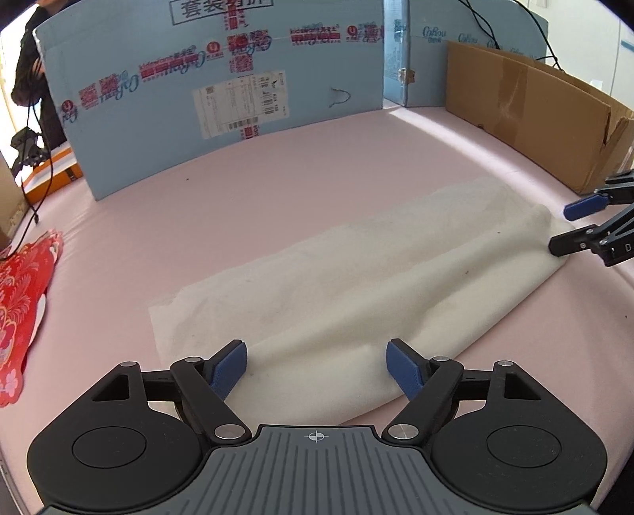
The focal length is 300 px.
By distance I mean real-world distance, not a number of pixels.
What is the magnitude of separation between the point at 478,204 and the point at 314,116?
0.915 feet

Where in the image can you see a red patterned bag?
(23,301)

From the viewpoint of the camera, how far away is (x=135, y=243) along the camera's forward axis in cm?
24.8

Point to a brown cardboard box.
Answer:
[546,115]

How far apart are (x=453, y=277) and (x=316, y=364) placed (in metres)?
0.111

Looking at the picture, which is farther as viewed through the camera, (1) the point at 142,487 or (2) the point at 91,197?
(2) the point at 91,197

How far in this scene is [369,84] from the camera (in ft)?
1.303

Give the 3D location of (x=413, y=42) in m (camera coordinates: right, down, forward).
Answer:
(0.158, -0.383, 0.363)

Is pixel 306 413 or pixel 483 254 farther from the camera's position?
pixel 483 254

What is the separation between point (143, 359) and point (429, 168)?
331 millimetres

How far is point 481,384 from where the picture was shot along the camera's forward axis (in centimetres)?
8.4

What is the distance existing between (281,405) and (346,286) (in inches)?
3.50

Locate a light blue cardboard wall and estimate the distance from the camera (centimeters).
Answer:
(221,99), 32.5 centimeters

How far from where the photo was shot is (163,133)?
0.316 meters

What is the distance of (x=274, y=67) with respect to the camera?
1.062 feet

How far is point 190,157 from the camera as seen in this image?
0.358 meters

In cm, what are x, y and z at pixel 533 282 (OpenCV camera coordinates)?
(16.5, 0.7, 18.4)

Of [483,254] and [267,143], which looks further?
[267,143]

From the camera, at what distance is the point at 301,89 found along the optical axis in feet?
1.193

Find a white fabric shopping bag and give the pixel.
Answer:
[357, 285]

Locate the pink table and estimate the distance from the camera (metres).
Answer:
(277, 190), 0.285 metres

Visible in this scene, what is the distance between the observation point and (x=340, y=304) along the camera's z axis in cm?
18.2
